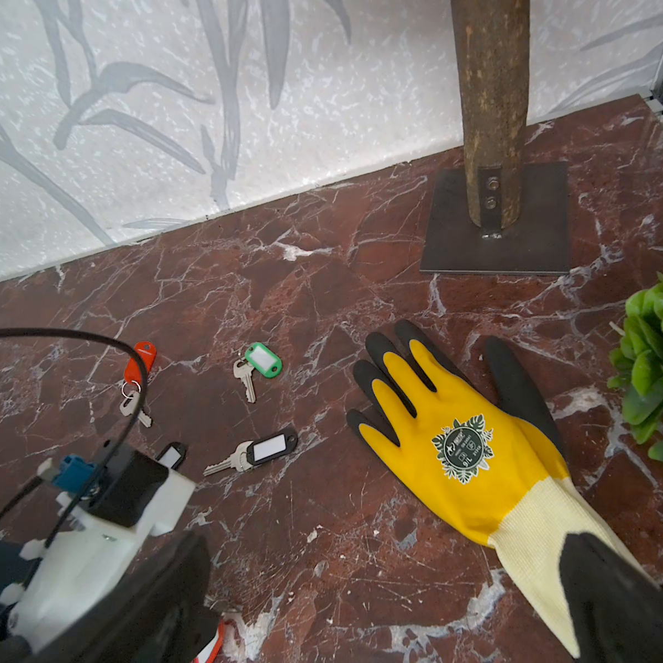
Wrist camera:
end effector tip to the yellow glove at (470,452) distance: 7.4 inches
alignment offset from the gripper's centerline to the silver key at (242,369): 5.9 inches to the left and 4.6 inches down
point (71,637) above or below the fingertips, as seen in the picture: below
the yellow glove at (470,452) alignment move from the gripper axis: 2.4 inches to the right and 4.1 inches down
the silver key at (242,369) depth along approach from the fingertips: 10.6 inches
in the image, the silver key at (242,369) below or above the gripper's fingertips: above
